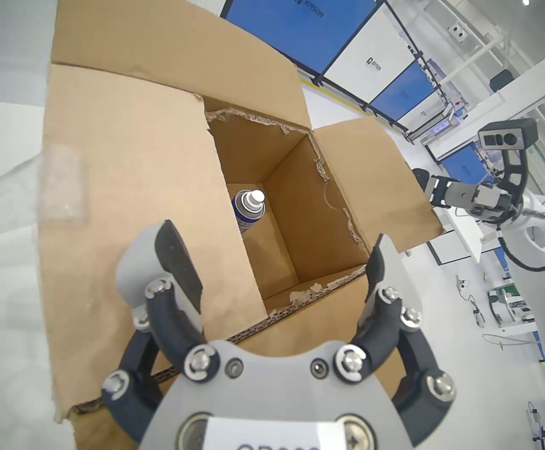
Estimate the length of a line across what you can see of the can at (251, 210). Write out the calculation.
True span: about 4.6 cm
Edges: (244, 189), (255, 222)
Span in the image = sqrt((255 - 244)^2 + (222 - 189)^2) = 35 px
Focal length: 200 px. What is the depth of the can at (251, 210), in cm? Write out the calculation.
Depth = focal length * true span / span in the image = 200 * 4.6 / 35 = 26.3 cm
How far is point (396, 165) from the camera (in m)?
0.322
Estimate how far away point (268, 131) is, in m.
0.290
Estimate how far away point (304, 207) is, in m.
0.355
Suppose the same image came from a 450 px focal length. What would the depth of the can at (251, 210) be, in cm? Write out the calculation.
Depth = focal length * true span / span in the image = 450 * 4.6 / 35 = 59.1 cm
